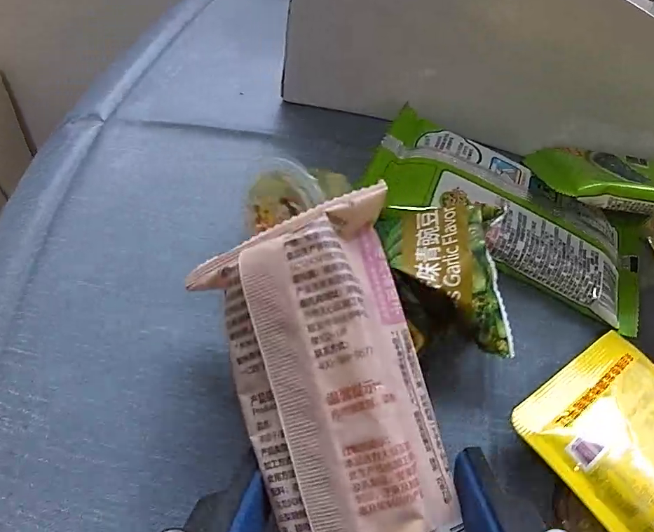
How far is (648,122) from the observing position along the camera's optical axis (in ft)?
0.604

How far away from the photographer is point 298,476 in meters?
0.095

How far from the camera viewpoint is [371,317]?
108mm

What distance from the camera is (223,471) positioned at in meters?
0.130

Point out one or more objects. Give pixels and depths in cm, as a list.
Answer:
- green garlic-pea packet (454, 273): 14.3 cm
- long pink wrapper (346, 434): 9.5 cm
- yellow packet (633, 455): 11.4 cm

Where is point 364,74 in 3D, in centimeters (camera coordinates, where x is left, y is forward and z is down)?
(-1.7, 21.0, -10.1)

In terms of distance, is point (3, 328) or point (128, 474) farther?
point (3, 328)

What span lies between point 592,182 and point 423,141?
8.5cm

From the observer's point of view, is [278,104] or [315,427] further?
[278,104]

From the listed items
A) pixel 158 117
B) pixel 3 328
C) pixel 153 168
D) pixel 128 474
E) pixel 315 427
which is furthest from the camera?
pixel 158 117

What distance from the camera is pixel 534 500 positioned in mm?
132

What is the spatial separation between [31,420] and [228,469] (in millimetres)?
82

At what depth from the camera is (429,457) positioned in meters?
0.095

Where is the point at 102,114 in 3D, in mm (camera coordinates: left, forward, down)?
(130, 217, -93)

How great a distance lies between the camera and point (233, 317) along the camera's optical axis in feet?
0.376

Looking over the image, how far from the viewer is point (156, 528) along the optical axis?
0.383 ft

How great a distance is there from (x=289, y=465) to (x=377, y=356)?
1.37 inches

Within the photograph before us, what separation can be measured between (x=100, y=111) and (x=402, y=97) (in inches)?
6.73
